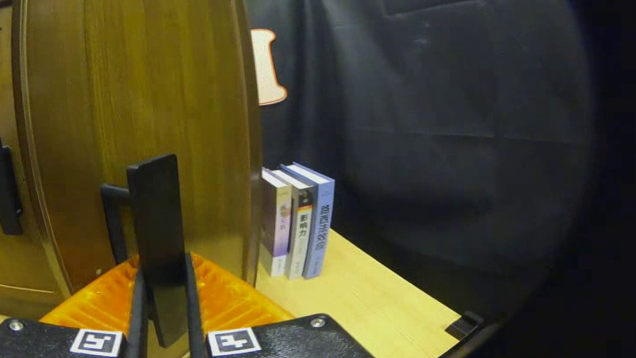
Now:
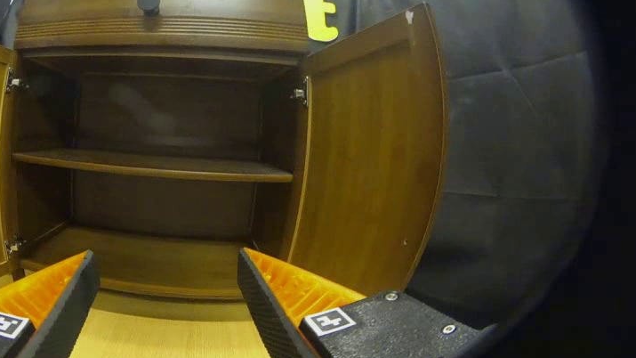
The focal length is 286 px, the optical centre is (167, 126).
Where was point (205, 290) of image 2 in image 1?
hidden
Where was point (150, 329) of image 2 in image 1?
hidden
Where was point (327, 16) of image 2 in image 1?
out of view
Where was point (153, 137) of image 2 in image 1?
hidden
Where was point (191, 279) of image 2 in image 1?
hidden
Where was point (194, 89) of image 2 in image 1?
hidden
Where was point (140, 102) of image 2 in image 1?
hidden
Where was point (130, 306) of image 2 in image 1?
hidden
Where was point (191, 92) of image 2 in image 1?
hidden
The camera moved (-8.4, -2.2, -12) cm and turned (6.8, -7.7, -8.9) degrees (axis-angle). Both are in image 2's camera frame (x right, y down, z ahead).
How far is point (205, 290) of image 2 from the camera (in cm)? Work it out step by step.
Match in image 1: hidden, so can't triangulate
Estimated depth ≈ 49.1 cm
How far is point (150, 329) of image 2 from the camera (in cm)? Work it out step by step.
Match in image 1: hidden, so can't triangulate
Estimated depth ≈ 45.0 cm
